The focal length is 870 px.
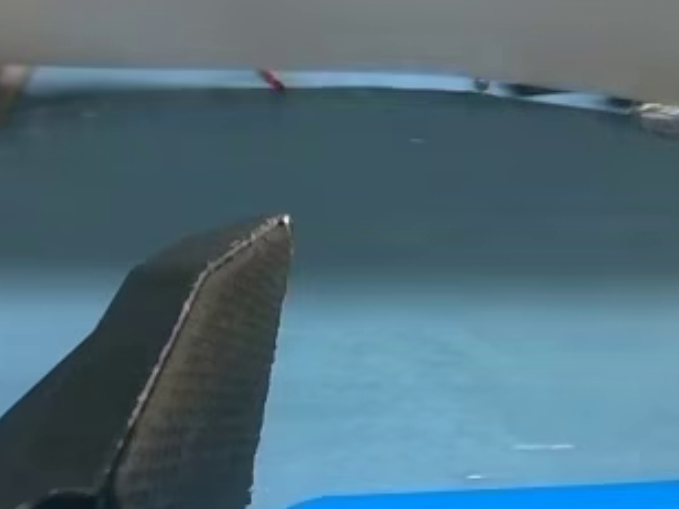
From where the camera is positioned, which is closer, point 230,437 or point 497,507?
point 230,437

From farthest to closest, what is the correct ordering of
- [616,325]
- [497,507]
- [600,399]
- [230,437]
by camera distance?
[616,325], [600,399], [497,507], [230,437]

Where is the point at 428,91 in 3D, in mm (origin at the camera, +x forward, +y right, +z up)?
(623, 66, 120)

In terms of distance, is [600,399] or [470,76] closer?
[600,399]

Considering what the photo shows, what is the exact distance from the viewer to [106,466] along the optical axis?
0.217 feet

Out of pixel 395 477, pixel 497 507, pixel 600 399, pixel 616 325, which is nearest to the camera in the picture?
pixel 497 507

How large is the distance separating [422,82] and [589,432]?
13.64 inches

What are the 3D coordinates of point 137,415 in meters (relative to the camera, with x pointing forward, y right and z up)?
(0.070, -0.015, -0.012)

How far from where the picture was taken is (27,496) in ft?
0.214

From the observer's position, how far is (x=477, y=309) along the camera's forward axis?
15.74 inches

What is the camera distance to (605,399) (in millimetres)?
352

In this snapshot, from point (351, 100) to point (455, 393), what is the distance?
0.295 m

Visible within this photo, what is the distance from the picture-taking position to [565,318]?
0.398 m

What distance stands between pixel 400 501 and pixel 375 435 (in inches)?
3.87

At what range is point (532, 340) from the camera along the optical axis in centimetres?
38.2

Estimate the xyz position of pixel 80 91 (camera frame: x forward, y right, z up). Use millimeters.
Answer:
(563, -162, 104)

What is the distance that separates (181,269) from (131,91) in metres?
0.511

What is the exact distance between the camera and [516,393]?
1.153 ft

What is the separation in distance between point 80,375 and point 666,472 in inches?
11.52

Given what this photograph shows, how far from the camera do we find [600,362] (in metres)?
0.373

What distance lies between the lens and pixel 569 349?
0.379 m

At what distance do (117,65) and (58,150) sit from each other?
82mm

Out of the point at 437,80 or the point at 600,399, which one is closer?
the point at 600,399
